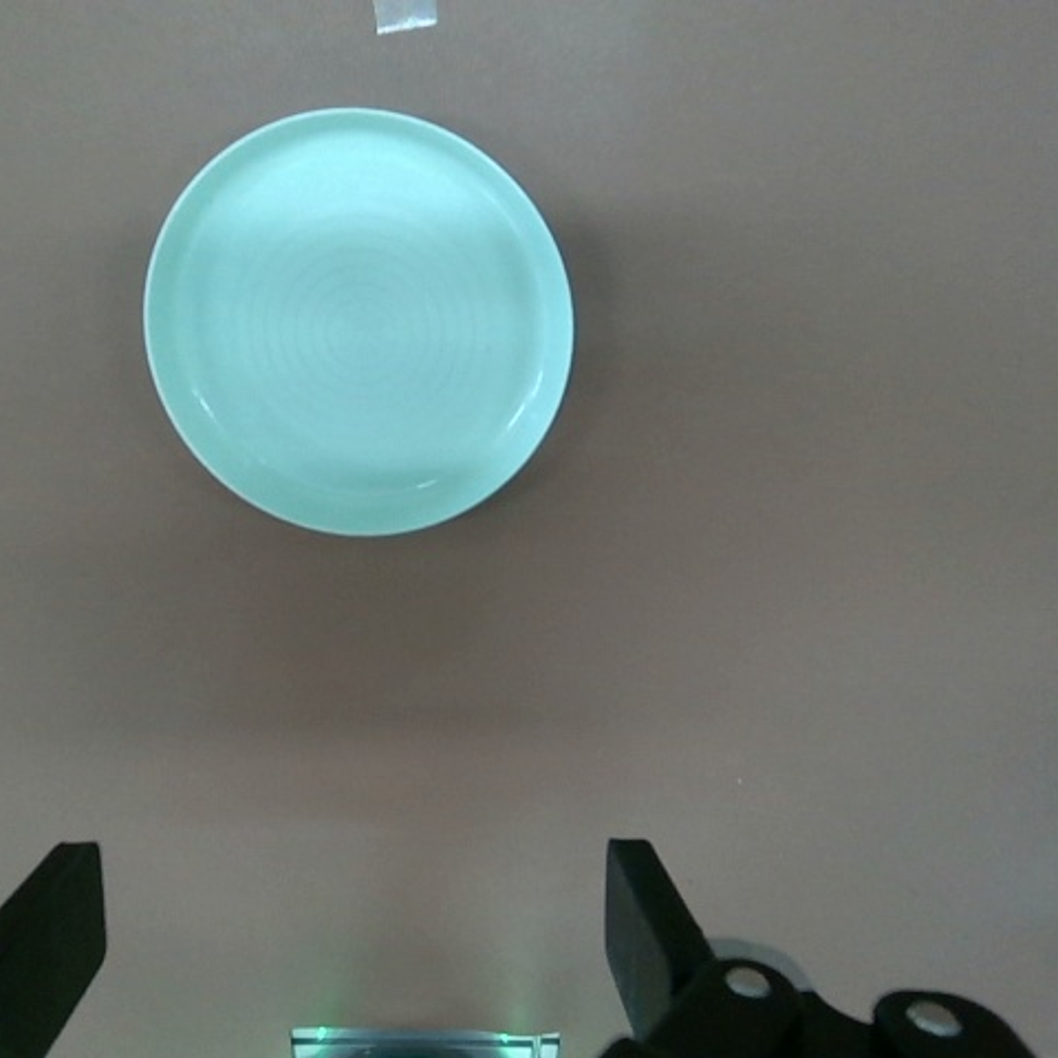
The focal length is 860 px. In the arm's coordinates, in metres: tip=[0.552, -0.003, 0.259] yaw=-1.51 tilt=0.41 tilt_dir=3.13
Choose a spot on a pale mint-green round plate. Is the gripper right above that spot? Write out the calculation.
Pale mint-green round plate: at (362, 318)
Going straight down, the gripper lands at: (403, 395)
Gap right in the image: about -0.018 m
Gap up in the image: about 0.036 m
Image right, in the arm's axes = (cos(yaw), sin(yaw)) = (cos(-1.51), sin(-1.51)) = (0.061, -0.998)
Image up, in the arm's axes = (-sin(yaw), cos(yaw)) = (0.998, 0.061)
Move = gap right * image right + gap up * image up = -0.018 * (0.061, -0.998) + 0.036 * (0.998, 0.061) = (0.035, 0.020) m
New position = tip + move = (0.552, -0.003) + (0.035, 0.020) = (0.587, 0.017) m
Distance to move = sqrt(0.035^2 + 0.020^2) = 0.040 m
Lined up (within 0.02 m)? 0.040 >= 0.02, so no
